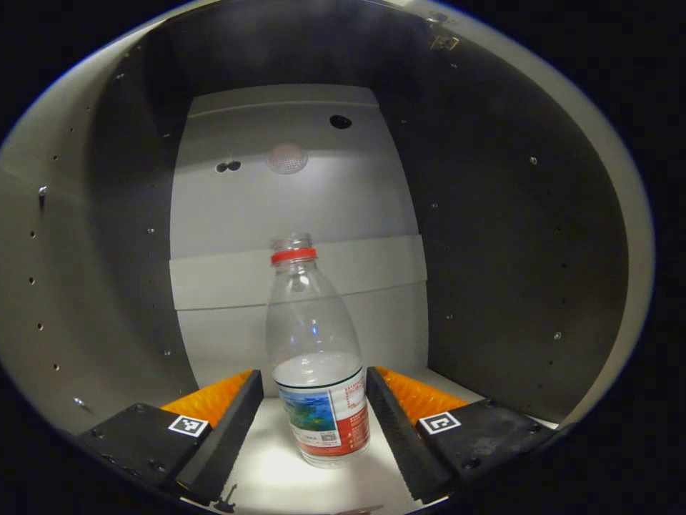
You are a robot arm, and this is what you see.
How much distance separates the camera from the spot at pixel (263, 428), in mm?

about 191 mm

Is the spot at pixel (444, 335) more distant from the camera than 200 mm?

yes

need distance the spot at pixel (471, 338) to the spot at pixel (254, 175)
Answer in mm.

about 369 mm

